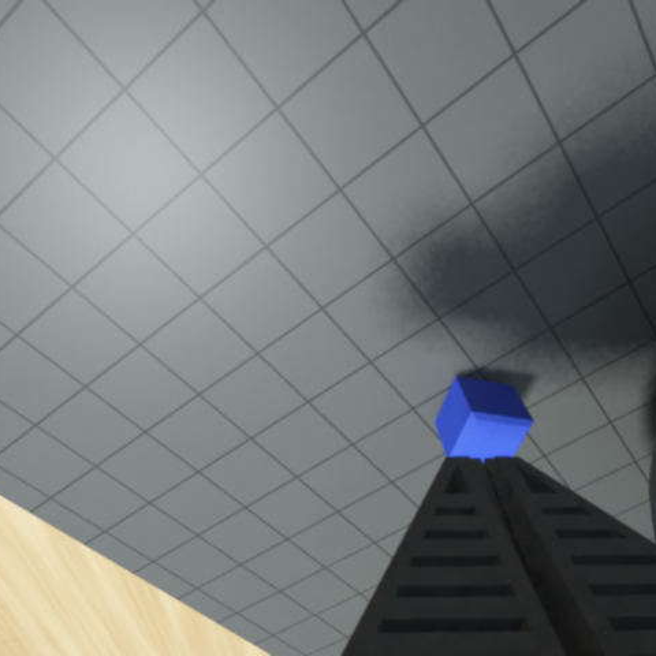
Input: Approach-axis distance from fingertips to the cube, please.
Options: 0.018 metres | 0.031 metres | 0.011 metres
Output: 0.031 metres
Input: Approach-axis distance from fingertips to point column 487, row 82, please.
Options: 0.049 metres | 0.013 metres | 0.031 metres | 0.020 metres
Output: 0.049 metres
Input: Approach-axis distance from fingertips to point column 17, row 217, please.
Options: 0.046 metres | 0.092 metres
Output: 0.046 metres
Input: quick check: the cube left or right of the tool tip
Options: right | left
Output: right
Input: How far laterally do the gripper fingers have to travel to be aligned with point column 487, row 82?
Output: right: 0.005 metres
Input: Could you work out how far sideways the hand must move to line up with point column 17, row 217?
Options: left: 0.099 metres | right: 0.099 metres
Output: left: 0.099 metres
